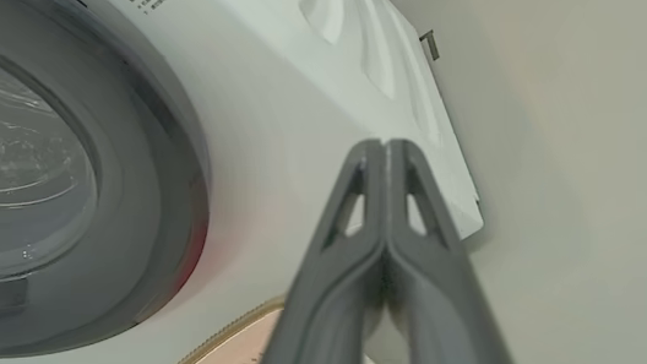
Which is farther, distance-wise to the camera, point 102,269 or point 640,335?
point 102,269

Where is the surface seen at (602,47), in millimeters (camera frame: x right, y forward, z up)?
(332, 695, 163)

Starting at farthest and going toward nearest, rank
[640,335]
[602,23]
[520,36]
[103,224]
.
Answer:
[520,36], [602,23], [103,224], [640,335]

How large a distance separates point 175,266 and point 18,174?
17.3 centimetres

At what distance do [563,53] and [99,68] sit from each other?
56.1 cm

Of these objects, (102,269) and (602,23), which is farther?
(602,23)

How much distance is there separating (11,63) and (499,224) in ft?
1.605

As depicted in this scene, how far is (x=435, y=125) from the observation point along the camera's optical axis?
2.279 feet

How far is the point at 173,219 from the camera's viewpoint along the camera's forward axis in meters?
0.516

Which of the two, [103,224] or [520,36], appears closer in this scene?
[103,224]

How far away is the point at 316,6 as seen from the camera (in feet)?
1.947

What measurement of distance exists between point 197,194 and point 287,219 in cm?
11.1

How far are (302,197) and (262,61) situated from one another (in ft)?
0.490

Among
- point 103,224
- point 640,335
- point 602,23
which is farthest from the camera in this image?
point 602,23

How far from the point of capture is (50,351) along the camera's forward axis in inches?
25.44

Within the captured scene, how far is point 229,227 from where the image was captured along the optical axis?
0.585m

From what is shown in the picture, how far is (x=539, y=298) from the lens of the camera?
574 mm

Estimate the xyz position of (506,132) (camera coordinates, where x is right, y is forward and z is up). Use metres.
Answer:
(0.223, 0.728, 0.063)

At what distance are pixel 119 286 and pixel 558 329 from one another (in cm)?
40.5

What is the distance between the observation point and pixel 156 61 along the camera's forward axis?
449 millimetres

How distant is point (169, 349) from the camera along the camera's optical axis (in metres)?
0.708

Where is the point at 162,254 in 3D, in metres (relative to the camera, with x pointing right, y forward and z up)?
(-0.142, 0.542, -0.061)

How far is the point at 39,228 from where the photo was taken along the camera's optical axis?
0.603 m
